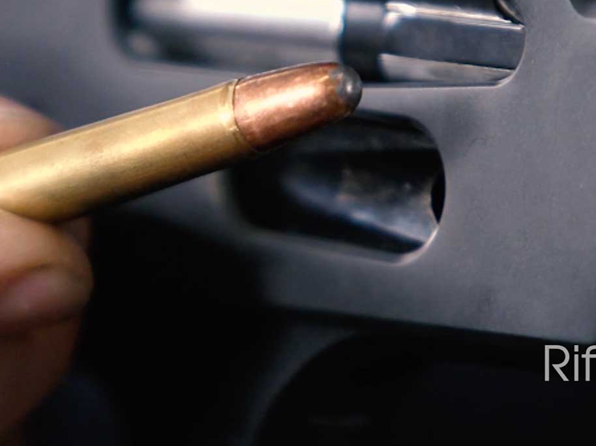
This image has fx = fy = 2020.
| the cartridge case located at (150, 146) depth from viewpoint | 10.7 inches |
| required jaw opening for the copper bullet tip located at (294, 102) | 0.3 inches |
| sensor-to-copper bullet tip located at (294, 102) distance | 10.3 inches |
| object length the copper bullet tip located at (294, 102) | 0.7 inches |
| measured distance the cartridge case located at (150, 146) to the copper bullet tip located at (294, 102) | 0.9 inches |
